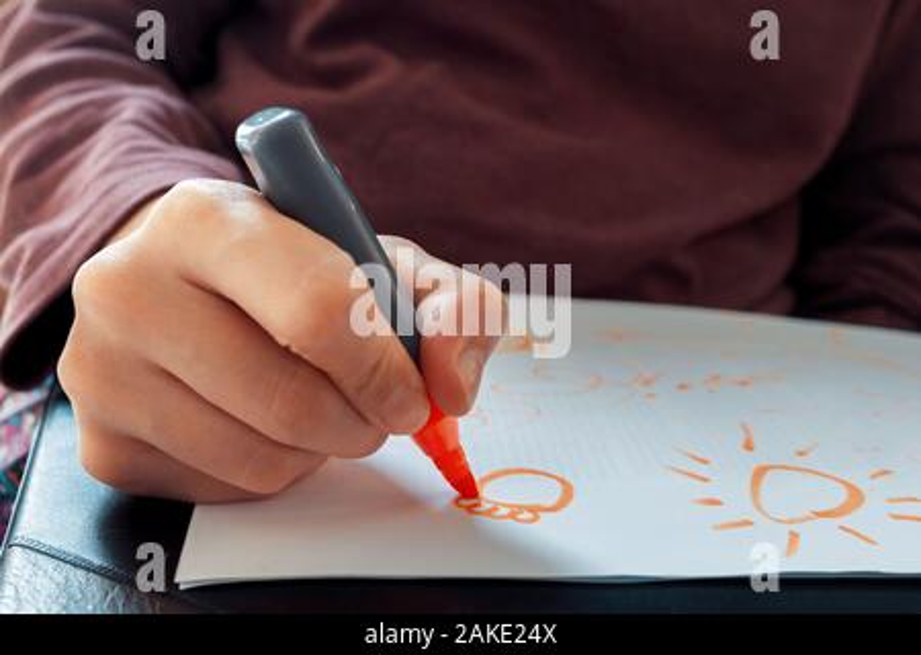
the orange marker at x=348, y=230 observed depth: 43.6 cm
